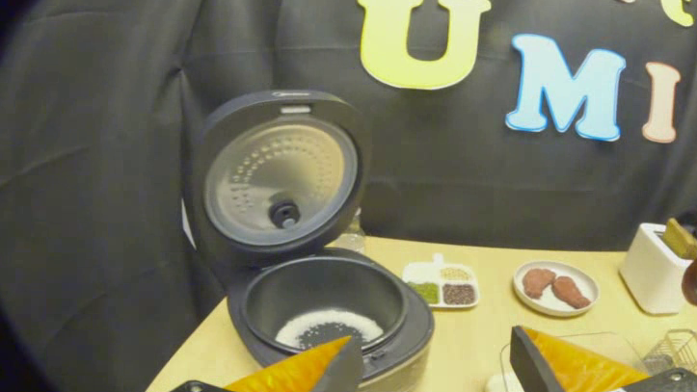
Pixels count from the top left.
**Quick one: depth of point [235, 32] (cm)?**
75.4 cm

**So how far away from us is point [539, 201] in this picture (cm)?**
76.7 cm

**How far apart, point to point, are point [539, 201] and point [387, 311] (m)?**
0.636 m

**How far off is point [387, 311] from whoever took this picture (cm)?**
41.4 cm

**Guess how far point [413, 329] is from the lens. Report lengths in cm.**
32.1 cm

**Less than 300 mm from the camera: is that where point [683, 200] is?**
No

